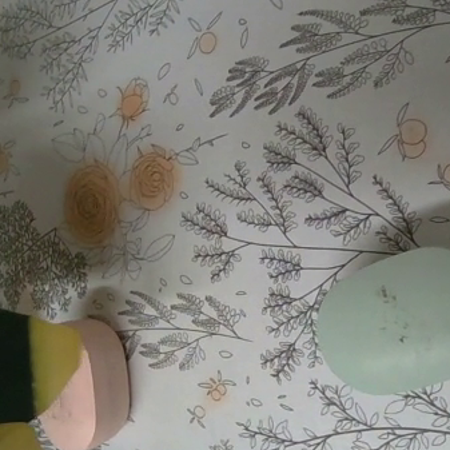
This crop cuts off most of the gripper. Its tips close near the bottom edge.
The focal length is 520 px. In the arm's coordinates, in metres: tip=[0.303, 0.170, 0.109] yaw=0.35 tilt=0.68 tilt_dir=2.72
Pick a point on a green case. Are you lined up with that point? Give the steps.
Green case: at (411, 318)
Where the gripper would land if lowered straight down: (417, 367)
Gap right in the image ≈ -0.001 m
Gap up in the image ≈ 0.014 m
Image right, in the arm's axes = (cos(yaw), sin(yaw)) = (cos(0.35), sin(0.35)) = (0.939, 0.343)
Image up, in the arm's axes = (-sin(yaw), cos(yaw)) = (-0.343, 0.939)
Move = gap right × image right + gap up × image up = -0.001 × (0.939, 0.343) + 0.014 × (-0.343, 0.939) = (-0.006, 0.013) m
New position = tip + move = (0.303, 0.170) + (-0.006, 0.013) = (0.297, 0.183) m
Length of the move = √((-0.006)² + 0.013²) = 0.014 m
Lined up (within 0.02 m)? 0.014 < 0.02, so yes
